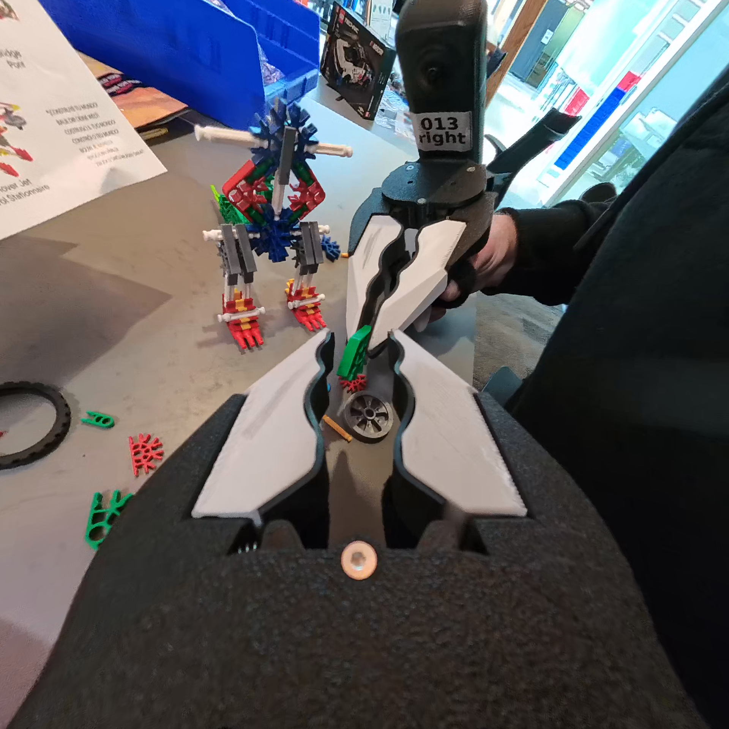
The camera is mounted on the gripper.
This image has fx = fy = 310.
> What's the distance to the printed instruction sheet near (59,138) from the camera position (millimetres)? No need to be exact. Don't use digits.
one hundred thirty-eight millimetres
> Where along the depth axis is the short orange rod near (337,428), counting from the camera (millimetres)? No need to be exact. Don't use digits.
two hundred fifteen millimetres
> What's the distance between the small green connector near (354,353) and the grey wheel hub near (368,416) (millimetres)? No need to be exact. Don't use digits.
eighty-seven millimetres
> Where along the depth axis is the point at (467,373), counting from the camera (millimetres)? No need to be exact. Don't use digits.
two hundred ninety-eight millimetres
